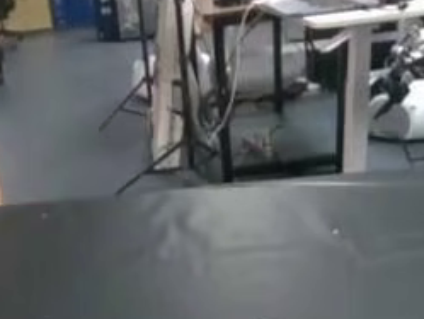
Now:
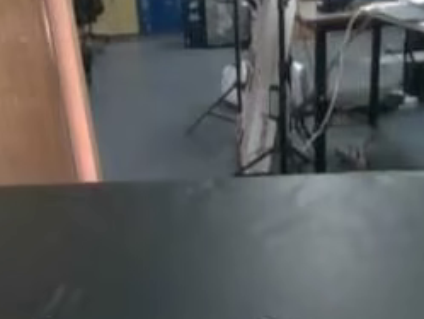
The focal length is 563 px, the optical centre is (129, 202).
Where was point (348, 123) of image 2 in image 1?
[254, 112]
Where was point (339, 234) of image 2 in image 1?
[185, 261]
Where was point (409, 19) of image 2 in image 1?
[293, 14]
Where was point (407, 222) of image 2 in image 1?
[254, 243]
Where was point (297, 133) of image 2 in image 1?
[202, 126]
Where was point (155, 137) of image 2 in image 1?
[67, 135]
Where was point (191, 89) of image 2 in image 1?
[103, 84]
